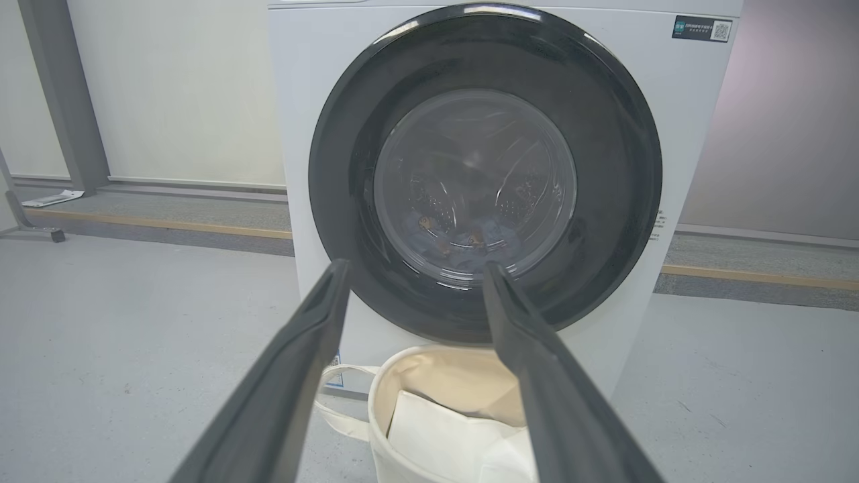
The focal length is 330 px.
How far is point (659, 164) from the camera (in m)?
0.403
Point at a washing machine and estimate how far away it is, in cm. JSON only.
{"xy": [493, 123], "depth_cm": 45.8}
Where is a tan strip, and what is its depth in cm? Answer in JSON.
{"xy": [103, 219], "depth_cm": 157.5}
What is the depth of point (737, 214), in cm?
136.1
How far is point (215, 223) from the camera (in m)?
1.550
